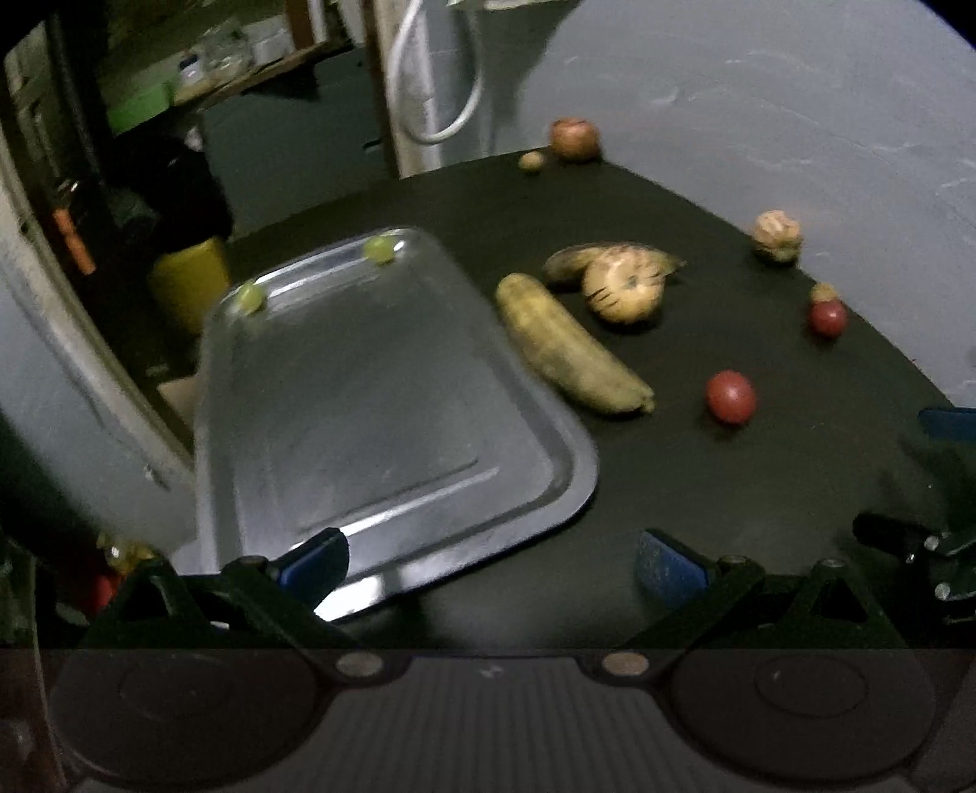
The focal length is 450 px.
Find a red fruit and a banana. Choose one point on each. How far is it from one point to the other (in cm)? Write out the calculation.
Red fruit: pixel (731, 396), depth ≈ 23.3 cm
Banana: pixel (571, 348), depth ≈ 24.4 cm
Difference across the image ≈ 9.7 cm
Depth difference = 24.4 - 23.3 = 1.1 cm
Distance = √(difference across the image² + depth difference²) = √(9.7² + 1.1²) = 9.8 cm
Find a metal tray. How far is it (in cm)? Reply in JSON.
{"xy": [391, 415], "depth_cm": 26.6}
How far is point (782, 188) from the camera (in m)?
0.336
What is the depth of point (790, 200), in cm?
33.5
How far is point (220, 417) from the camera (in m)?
0.262
